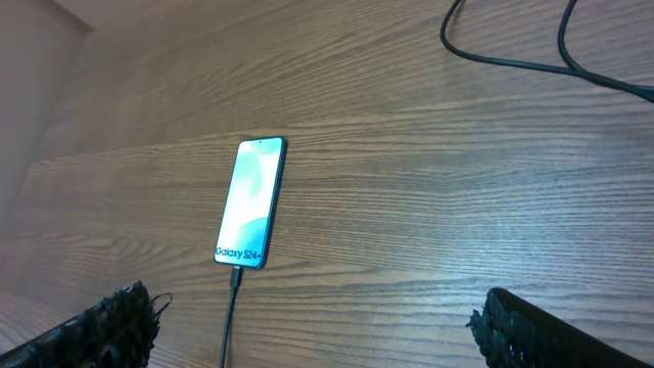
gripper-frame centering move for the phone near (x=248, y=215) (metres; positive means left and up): [0.09, -0.13]
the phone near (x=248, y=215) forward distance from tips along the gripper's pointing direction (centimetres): 27
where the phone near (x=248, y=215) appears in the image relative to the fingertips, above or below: above
